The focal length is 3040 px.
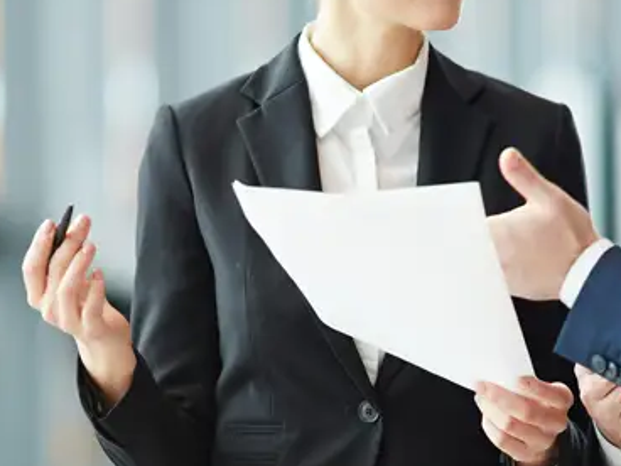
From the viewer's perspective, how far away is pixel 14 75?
552cm

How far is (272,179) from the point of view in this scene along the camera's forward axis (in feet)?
11.9

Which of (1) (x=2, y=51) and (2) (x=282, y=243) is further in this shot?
(1) (x=2, y=51)

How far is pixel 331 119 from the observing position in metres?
3.70

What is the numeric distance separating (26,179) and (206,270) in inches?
74.8

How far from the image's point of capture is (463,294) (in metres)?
3.00

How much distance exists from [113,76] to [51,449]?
698 millimetres

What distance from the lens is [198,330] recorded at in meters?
3.68

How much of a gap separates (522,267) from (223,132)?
0.82 meters

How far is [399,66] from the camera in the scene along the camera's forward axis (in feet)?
12.4

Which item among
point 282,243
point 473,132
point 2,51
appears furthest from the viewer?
point 2,51

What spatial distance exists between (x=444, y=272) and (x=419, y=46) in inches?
35.0

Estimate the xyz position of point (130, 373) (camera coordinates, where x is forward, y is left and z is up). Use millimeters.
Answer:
(3471, 204, -160)

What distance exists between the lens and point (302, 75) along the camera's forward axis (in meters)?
3.77

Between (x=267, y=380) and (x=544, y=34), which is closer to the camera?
(x=267, y=380)

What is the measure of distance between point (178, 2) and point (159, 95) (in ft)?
0.60

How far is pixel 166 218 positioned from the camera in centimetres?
367

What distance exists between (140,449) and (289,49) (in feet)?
2.02

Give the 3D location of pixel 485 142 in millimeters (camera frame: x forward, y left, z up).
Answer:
(3725, -214, 111)

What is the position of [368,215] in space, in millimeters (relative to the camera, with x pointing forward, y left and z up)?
(2960, -57, 17)

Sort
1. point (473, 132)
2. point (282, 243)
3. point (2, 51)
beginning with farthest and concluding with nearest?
point (2, 51)
point (473, 132)
point (282, 243)

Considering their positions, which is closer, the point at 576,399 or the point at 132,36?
the point at 576,399

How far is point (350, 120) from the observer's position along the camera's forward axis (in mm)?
3710
